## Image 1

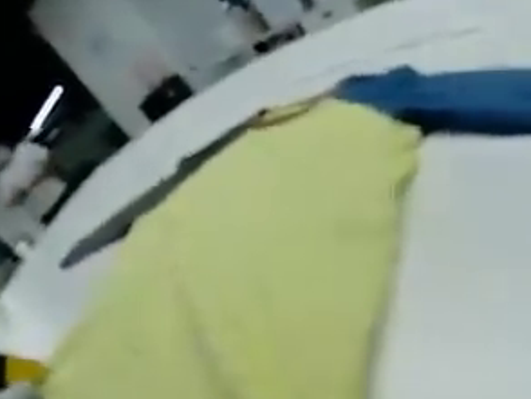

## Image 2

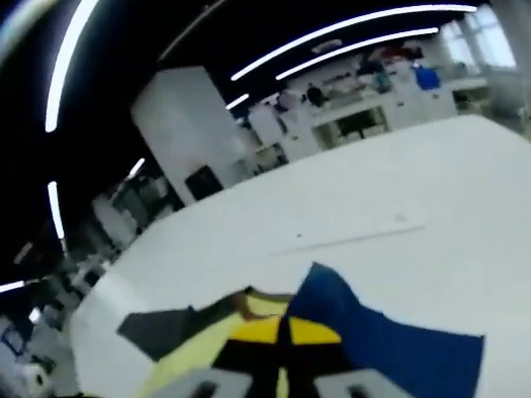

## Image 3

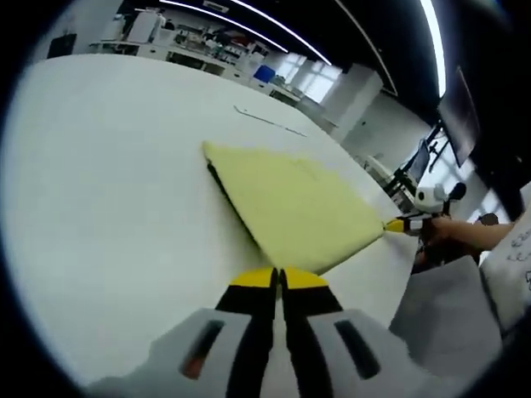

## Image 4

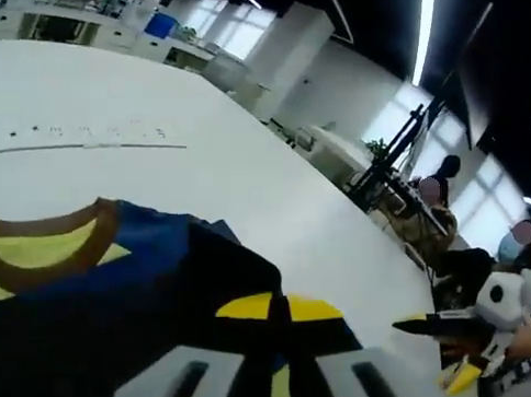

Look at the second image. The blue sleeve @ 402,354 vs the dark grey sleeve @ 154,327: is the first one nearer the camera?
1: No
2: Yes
2
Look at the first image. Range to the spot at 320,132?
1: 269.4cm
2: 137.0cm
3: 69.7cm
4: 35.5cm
4
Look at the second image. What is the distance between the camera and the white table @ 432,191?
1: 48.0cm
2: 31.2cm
2
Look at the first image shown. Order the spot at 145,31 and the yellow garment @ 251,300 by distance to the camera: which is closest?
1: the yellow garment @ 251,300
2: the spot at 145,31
1
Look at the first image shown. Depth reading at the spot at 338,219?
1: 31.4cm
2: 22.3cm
2
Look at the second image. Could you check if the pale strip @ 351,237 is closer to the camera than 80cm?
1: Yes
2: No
1
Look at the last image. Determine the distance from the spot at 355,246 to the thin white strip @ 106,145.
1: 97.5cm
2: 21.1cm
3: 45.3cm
3
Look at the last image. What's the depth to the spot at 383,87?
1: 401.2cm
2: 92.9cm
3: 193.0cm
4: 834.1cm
1
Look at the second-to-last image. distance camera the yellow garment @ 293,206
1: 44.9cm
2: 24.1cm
2
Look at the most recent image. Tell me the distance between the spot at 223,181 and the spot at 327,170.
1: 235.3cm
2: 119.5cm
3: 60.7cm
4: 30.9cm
1
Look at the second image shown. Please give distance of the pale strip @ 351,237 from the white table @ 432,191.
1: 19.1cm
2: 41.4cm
1
